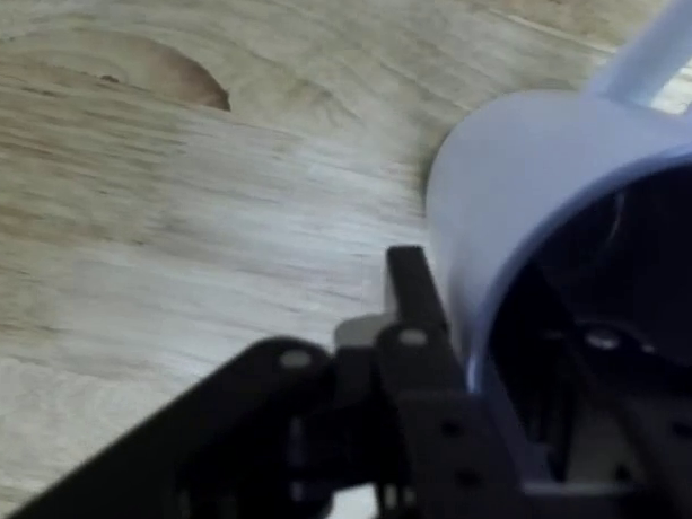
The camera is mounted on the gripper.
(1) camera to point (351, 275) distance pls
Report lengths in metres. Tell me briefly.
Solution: Roughly 0.279 metres from the viewpoint.
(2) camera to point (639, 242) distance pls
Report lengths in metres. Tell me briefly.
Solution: Roughly 0.251 metres from the viewpoint.
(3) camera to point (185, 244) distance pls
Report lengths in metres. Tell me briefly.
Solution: Roughly 0.272 metres from the viewpoint.
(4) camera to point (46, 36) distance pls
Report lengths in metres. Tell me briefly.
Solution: Roughly 0.246 metres from the viewpoint.
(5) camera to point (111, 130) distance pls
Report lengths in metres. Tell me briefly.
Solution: Roughly 0.257 metres from the viewpoint.
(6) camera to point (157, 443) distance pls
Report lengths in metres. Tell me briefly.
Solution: Roughly 0.102 metres from the viewpoint.
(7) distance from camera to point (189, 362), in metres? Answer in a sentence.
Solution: It's 0.288 metres away.
